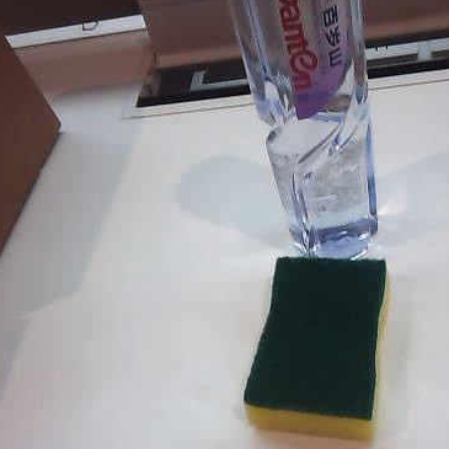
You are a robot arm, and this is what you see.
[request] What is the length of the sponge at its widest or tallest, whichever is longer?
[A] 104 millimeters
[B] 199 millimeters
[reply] [A] 104 millimeters
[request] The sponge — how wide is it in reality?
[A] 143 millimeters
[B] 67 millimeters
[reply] [B] 67 millimeters
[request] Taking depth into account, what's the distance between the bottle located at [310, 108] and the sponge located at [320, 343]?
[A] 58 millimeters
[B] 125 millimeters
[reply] [B] 125 millimeters
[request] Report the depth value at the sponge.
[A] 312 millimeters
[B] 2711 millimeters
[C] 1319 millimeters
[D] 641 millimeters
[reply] [A] 312 millimeters
